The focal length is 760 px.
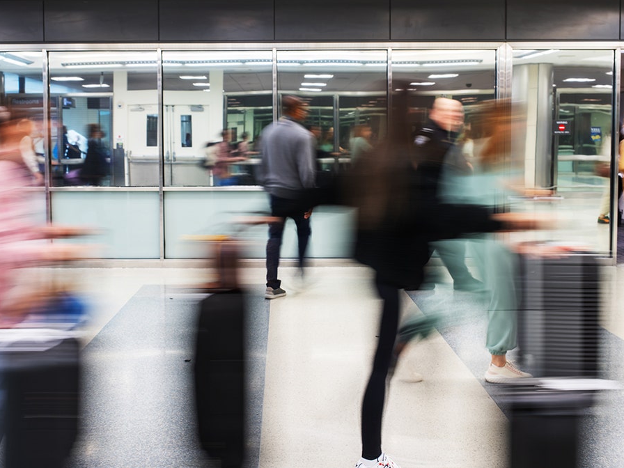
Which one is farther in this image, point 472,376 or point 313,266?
point 313,266

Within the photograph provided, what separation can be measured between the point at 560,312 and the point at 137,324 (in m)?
4.25

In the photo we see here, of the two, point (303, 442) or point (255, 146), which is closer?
point (303, 442)

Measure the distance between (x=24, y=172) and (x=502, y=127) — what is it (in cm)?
190

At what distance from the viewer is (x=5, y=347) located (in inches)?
102

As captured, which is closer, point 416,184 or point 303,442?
point 416,184

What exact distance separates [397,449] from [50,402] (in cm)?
179

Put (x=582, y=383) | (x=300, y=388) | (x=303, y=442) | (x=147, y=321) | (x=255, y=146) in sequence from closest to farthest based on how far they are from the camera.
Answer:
(x=582, y=383) < (x=303, y=442) < (x=300, y=388) < (x=147, y=321) < (x=255, y=146)

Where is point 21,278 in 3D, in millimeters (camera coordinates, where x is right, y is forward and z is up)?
(-1035, 2688, -160)

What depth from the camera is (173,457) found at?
360cm

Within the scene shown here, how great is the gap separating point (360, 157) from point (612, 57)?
7201 mm

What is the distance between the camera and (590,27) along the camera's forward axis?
9161 mm

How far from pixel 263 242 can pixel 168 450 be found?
5.65 m

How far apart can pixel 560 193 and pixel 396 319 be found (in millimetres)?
7155

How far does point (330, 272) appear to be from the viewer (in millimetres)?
8925

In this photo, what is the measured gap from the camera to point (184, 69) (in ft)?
29.9

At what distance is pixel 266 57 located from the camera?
913 centimetres

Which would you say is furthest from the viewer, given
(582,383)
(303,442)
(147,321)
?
(147,321)

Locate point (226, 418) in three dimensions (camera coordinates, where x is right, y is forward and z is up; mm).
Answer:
(-332, 2960, -719)

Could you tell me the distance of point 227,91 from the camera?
9.10m

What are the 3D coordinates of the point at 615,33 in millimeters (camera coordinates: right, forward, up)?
(3601, 9170, 2382)

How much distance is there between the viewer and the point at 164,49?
29.6ft

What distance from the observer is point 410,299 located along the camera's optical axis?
6.93 metres
